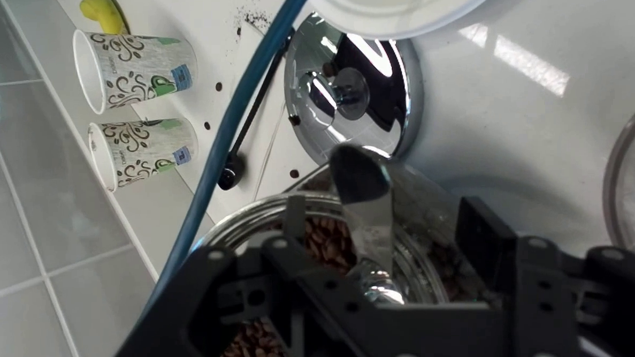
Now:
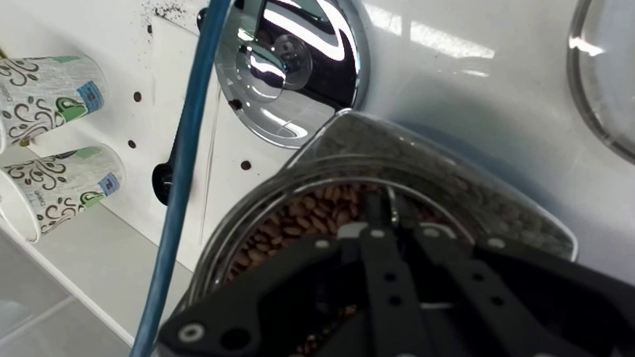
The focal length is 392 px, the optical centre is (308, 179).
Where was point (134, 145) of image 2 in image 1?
[209, 127]
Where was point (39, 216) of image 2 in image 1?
[118, 172]
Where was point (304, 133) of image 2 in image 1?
hidden
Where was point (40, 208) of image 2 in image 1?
[121, 166]
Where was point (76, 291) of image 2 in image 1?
[135, 240]
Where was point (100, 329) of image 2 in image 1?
[146, 280]
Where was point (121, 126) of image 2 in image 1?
[202, 108]
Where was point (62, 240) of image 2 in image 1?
[136, 193]
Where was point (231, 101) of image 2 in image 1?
[291, 117]
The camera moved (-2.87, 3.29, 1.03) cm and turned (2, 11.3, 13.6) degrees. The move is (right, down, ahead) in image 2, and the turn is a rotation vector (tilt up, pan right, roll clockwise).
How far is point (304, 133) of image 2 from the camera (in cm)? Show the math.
Same point in image 1: hidden, so can't triangulate
Depth by eye ≈ 29.9 cm
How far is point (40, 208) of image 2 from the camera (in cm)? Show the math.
Same point in image 1: (121, 166)
Lens distortion: small
Corrected for the turn = (121, 166) rotated by (-2, -11.3, -13.6) degrees = (19, 239)
Parallax in y = 239 − 208 = 31 px
Pixels from centre = 239 − 179 = 60 px
Depth = (focal length × move down − pixels from centre × move ahead) / parallax = (392 × 3.29 − 60 × 1.03) / 31 = (1289.68 − 61.8) / 31 = 1227.88 / 31 = 39.6 cm
